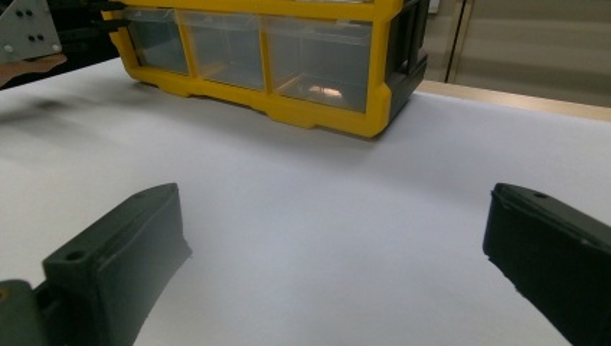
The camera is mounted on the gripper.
[request] Let me know the depth of point x=408, y=327. (Unit: inches)
[reply] 6.3 inches
[request] Let me know the depth of point x=536, y=30. (Unit: inches)
[reply] 46.0 inches
[request] Let me know the depth of point x=149, y=330. (Unit: inches)
[reply] 6.5 inches
[request] Let me know the depth of point x=584, y=97. (Unit: inches)
[reply] 47.0 inches
